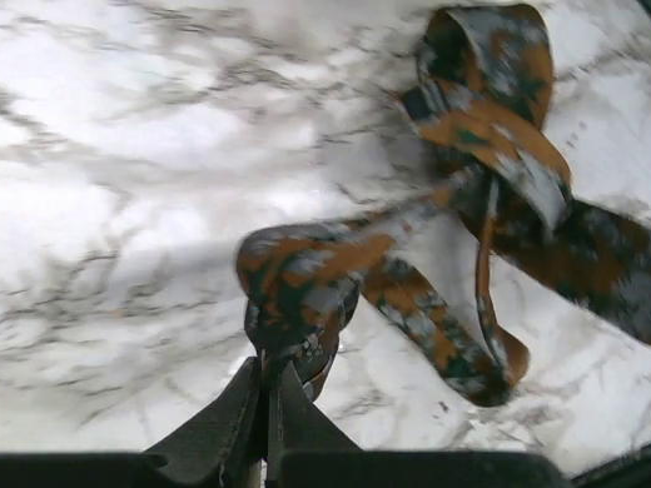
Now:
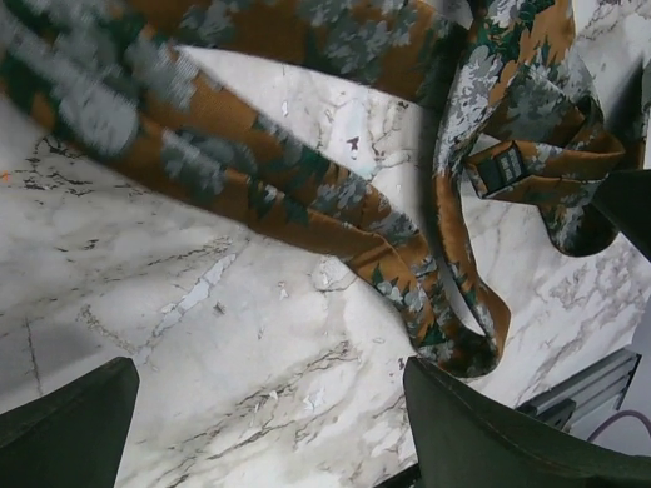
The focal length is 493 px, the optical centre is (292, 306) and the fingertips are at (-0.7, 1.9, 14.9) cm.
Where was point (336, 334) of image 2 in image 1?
[363, 385]
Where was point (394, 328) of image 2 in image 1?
[422, 372]
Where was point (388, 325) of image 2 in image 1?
[415, 372]
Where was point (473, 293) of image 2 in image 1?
[490, 328]
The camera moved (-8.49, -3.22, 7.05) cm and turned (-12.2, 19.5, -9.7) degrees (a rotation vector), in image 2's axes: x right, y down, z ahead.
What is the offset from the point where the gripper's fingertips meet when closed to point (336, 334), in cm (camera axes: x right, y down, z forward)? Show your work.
In image 1: (363, 385)
Lens distortion: small
Without the rotation = (363, 385) rotated by (12.2, -19.5, 9.7) degrees = (188, 276)
Disparity in x = 188 - 336 = -148 px
Pixels from centre = 188 - 292 = -104 px
Depth = (focal length × move right - pixels from centre × move ahead) / disparity = (493 × (-8.49) - (-104) × 7.05) / (-148) = (-4185.57 - (-733.2)) / (-148) = -3452.37 / (-148) = 23.3 cm
Right of the camera = (x - centre x) × depth / focal length = (336 - 292) × 23.3 / 493 = 2.1 cm
Down from the camera = (y - centre y) × depth / focal length = (334 - 306) × 23.3 / 493 = 1.3 cm
Offset = (right, down, depth) - fingertips = (2.1, 1.3, 23.3) - (-0.7, 1.9, 14.9) = (2.8, -0.6, 8.4) cm
If I closed now, would that point be between the fingertips? no
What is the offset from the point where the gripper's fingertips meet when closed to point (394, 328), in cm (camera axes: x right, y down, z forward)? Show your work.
In image 1: (422, 372)
Lens distortion: small
Without the rotation = (422, 372) rotated by (12.2, -19.5, 9.7) degrees = (247, 272)
Disparity in x = 247 - 394 = -147 px
Pixels from centre = 247 - 292 = -45 px
Depth = (focal length × move right - pixels from centre × move ahead) / disparity = (493 × (-8.49) - (-45) × 7.05) / (-147) = (-4185.57 - (-317.25)) / (-147) = -3868.32 / (-147) = 26.3 cm
Right of the camera = (x - centre x) × depth / focal length = (394 - 292) × 26.3 / 493 = 5.4 cm
Down from the camera = (y - centre y) × depth / focal length = (328 - 306) × 26.3 / 493 = 1.2 cm
Offset = (right, down, depth) - fingertips = (5.4, 1.2, 26.3) - (-0.7, 1.9, 14.9) = (6.1, -0.7, 11.4) cm
If I closed now, would that point be between the fingertips? no
